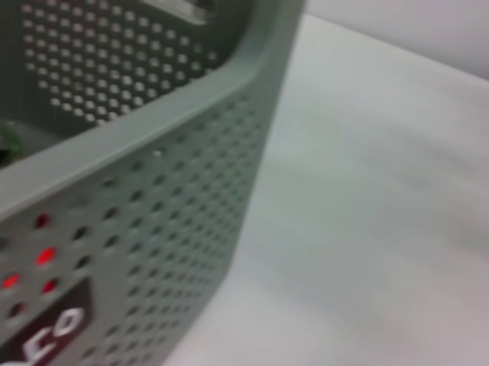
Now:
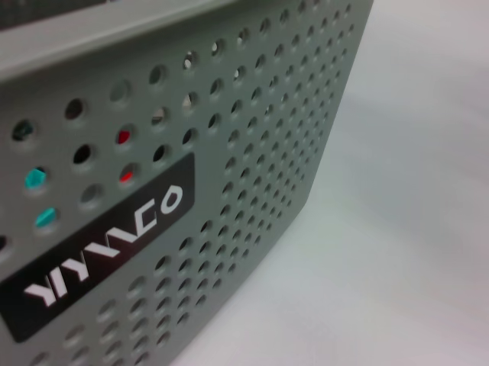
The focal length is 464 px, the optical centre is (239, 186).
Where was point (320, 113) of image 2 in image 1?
[233, 199]
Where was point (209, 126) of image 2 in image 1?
[105, 247]
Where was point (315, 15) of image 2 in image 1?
[215, 129]
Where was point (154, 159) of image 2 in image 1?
[43, 292]
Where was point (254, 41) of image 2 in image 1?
[148, 168]
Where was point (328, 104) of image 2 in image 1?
[242, 189]
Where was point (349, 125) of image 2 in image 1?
[276, 187]
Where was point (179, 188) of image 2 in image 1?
[77, 309]
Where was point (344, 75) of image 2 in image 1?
[256, 162]
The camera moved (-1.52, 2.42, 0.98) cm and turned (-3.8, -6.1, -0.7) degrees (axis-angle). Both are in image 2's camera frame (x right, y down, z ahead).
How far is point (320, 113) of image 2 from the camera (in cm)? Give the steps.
In image 1: (233, 199)
Lens distortion: small
With the camera's turn undone = (233, 199) rotated by (3.8, 6.1, 0.7) degrees = (283, 168)
Shift in y = 168 - 113 = 55 px
Pixels from centre = 168 - 186 = -18 px
Depth = (focal length * move down - pixels from centre * move ahead) / shift = (464 * 2.42 - (-18) * 0.98) / 55 = (1122.88 - (-17.64)) / 55 = 1140.52 / 55 = 20.7 cm
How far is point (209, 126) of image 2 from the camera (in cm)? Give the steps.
In image 1: (105, 247)
Lens distortion: small
With the camera's turn undone = (105, 247) rotated by (3.8, 6.1, 0.7) degrees = (157, 213)
Shift in y = 213 - 126 = 87 px
Pixels from centre = 213 - 186 = 27 px
Depth = (focal length * move down - pixels from centre * move ahead) / shift = (464 * 2.42 - 27 * 0.98) / 87 = (1122.88 - 26.46) / 87 = 1096.42 / 87 = 12.6 cm
